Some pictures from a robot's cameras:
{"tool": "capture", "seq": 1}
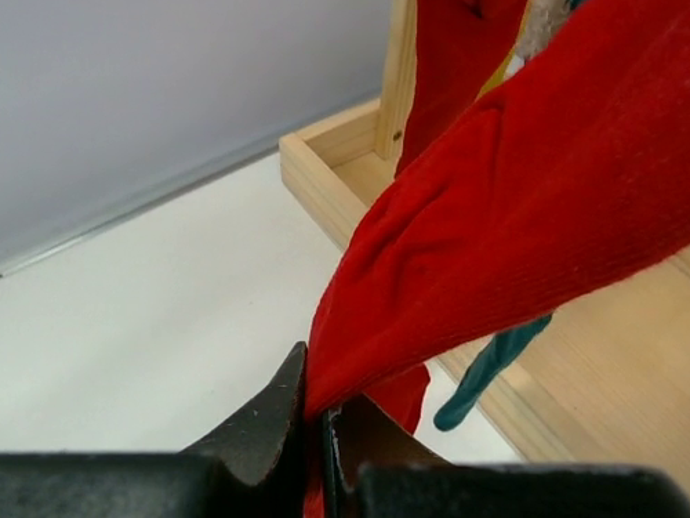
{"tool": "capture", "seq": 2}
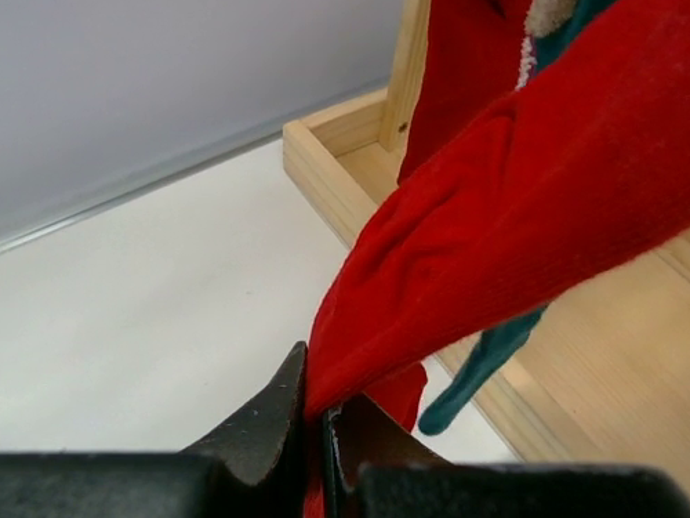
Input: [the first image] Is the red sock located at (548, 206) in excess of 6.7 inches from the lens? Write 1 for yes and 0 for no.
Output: 0
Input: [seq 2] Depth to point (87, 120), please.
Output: Approximately 18.2 inches.
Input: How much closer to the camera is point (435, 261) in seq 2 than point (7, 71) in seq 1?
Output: 11.5 inches.
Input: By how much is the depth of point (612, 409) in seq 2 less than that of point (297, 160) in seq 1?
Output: 3.3 inches.
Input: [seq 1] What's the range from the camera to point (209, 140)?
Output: Approximately 22.0 inches.
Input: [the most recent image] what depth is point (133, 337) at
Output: Approximately 14.7 inches.
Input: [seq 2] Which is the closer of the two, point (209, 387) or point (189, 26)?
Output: Point (209, 387).
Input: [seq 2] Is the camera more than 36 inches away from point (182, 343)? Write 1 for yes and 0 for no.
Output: 0
